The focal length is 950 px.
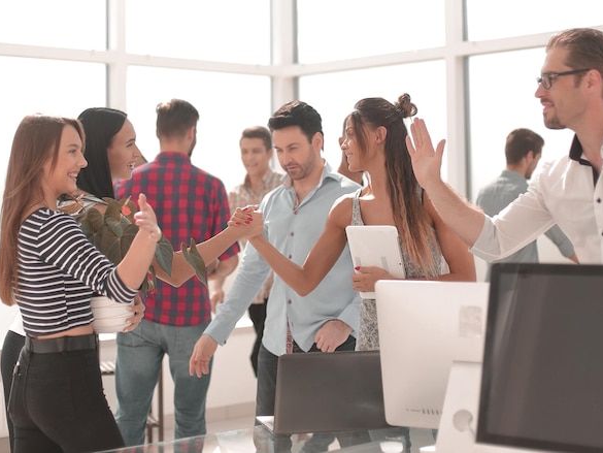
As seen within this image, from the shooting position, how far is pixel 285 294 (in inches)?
142

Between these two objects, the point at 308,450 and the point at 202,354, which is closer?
the point at 308,450

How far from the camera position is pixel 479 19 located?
6.05 metres

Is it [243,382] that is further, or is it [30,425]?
[243,382]

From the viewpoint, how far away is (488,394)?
1.74m

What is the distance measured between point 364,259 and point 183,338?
1405 mm

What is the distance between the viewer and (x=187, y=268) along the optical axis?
333 cm

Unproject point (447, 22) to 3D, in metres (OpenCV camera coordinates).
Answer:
(0.94, -1.31, 6.10)

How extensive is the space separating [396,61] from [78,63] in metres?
2.09

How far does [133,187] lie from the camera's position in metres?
4.39

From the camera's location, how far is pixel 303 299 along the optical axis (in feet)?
11.6

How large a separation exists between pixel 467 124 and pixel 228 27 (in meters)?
1.88

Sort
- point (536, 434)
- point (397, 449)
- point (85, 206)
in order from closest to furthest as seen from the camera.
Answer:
point (536, 434) < point (397, 449) < point (85, 206)

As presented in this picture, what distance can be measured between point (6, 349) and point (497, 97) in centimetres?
387

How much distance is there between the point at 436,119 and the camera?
631cm

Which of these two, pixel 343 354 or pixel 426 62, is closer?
pixel 343 354

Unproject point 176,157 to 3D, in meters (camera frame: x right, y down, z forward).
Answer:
(-0.58, -0.32, 4.38)

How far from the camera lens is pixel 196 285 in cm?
426

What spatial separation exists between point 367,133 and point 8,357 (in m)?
1.40

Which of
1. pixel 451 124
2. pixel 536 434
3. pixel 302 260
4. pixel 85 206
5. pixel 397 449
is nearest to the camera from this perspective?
pixel 536 434

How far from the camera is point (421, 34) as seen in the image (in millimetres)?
6349

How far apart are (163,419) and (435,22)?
3.09 metres

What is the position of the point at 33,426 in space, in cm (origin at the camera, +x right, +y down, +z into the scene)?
(-75, 56, 265)
